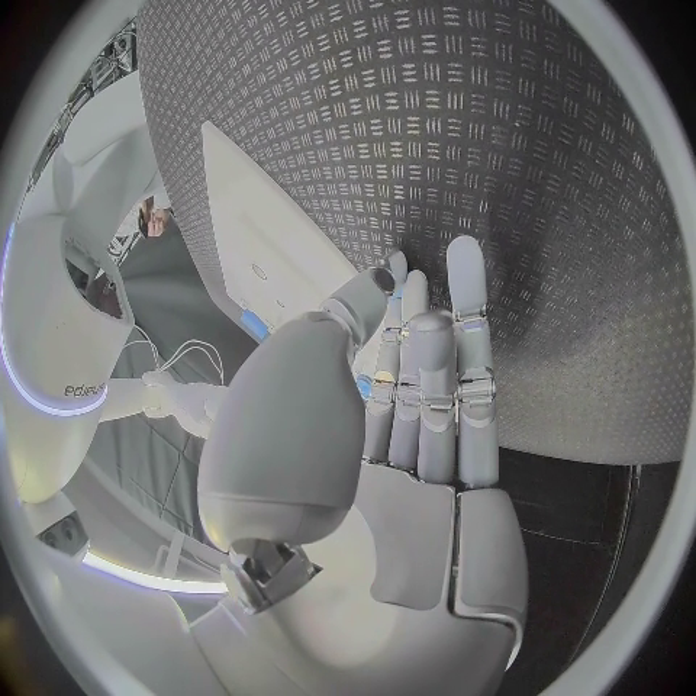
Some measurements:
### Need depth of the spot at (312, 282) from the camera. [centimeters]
18 centimeters.

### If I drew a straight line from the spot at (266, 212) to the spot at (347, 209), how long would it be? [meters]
0.08 meters.

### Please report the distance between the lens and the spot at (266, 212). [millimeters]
143 millimeters.

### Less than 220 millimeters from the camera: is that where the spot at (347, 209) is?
Yes.

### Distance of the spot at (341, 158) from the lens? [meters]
0.09 meters.

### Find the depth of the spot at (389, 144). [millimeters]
71 millimeters.

